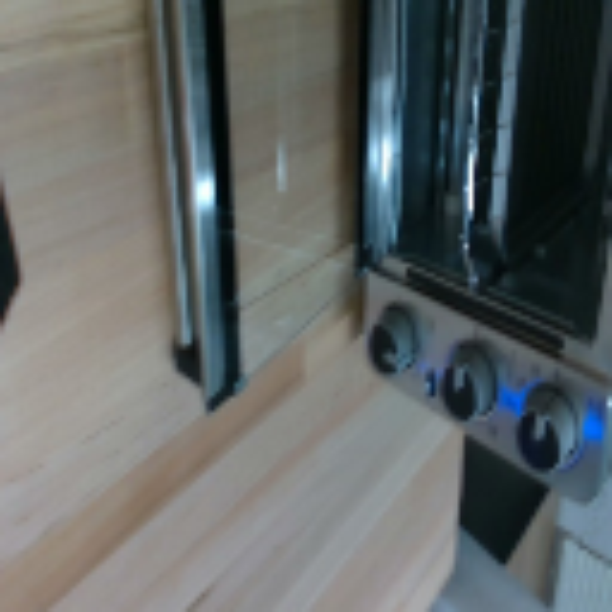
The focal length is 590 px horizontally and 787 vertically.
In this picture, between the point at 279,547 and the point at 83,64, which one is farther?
the point at 279,547

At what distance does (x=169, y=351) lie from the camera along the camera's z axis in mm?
387

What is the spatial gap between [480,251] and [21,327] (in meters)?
0.325

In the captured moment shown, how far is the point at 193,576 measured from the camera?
1.440 ft

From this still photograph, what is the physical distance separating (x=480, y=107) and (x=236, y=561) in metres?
0.321

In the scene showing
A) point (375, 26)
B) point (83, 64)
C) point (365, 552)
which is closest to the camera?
point (83, 64)

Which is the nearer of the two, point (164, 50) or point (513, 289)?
point (164, 50)

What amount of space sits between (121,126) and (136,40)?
0.035 meters

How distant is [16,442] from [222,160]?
16.4cm

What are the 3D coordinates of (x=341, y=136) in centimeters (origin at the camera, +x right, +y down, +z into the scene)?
(2.7, -9.6, 45.1)

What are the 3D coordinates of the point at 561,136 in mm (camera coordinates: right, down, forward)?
(221, -109, 516)

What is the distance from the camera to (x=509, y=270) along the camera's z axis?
1.487ft

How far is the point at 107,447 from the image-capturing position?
1.199 ft

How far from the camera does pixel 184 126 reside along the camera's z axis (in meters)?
0.335

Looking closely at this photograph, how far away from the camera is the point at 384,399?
60.1cm

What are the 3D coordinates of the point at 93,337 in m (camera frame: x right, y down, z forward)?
(-0.124, 0.014, 0.345)

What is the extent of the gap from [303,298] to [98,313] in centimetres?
16.6

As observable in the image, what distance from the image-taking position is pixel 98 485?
0.365m

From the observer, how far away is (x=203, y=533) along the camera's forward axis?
17.28 inches

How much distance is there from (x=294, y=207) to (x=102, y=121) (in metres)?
0.151

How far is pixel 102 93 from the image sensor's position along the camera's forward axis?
0.315m

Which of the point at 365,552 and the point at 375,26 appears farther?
the point at 365,552

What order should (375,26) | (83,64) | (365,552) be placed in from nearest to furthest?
(83,64)
(375,26)
(365,552)
